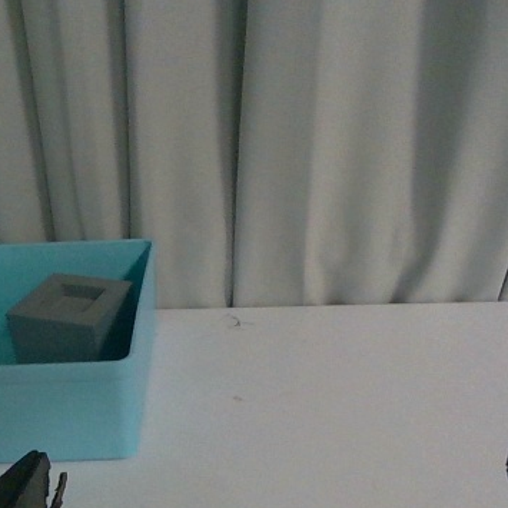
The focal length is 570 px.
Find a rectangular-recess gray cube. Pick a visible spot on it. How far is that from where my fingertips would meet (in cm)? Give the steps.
Where the fingertips would meet: at (255, 455), depth ≈ 10.0 cm
Rectangular-recess gray cube: at (62, 324), depth ≈ 50.0 cm
Ahead = object depth − fingertip depth = 50.0 − 10.0 = 40.0 cm
Right of the fingertips ≈ -13.8 cm
Down from the fingertips ≈ -2.5 cm
Total distance = √(ahead² + right² + down²) = √(40.0² + (-13.8)² + (-2.5)²) = 42.4 cm
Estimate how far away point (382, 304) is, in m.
0.705
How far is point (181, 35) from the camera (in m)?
0.520
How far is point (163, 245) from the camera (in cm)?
64.5
